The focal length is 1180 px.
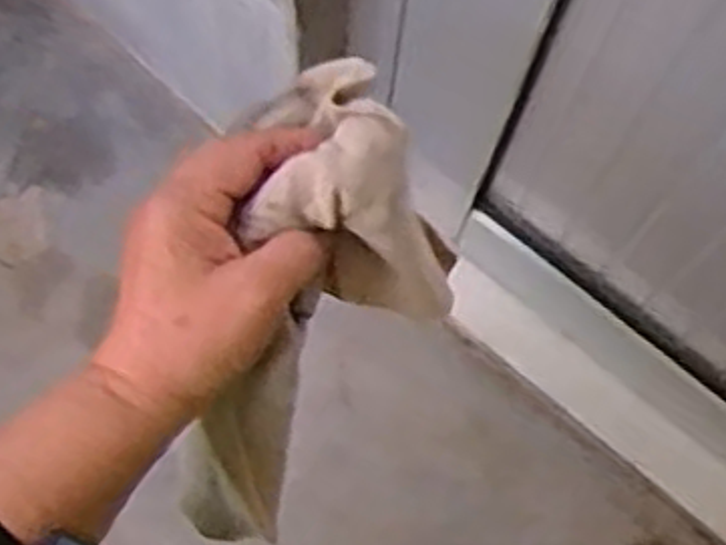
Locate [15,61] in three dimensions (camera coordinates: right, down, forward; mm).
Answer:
(-277, -168, 930)

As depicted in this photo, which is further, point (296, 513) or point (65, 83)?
point (65, 83)

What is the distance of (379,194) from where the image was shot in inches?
17.69

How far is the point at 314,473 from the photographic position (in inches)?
33.39

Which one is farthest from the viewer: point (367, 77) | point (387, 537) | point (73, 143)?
point (73, 143)

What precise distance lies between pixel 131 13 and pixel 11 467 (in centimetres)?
49.3

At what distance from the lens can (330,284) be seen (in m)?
0.474

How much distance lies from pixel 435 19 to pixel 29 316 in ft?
1.437

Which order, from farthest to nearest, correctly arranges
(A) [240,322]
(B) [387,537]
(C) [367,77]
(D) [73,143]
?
(D) [73,143]
(B) [387,537]
(C) [367,77]
(A) [240,322]

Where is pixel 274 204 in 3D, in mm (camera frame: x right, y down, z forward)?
(-34, -26, 457)

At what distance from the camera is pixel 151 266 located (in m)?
0.433

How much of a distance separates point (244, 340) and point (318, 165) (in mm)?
72

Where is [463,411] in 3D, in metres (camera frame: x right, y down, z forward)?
(0.072, 0.100, 0.854)

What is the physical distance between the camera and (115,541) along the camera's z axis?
845 mm

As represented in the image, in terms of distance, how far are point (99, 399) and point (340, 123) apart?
0.143 metres

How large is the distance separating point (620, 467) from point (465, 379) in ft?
0.408

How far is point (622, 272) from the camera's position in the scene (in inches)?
28.98

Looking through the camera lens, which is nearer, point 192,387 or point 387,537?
point 192,387

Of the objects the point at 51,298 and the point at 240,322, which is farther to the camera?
the point at 51,298

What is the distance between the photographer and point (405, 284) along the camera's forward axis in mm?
478

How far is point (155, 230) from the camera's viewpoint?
0.436m

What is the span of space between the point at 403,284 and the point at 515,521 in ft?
1.348

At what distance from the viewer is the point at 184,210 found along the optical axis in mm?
431
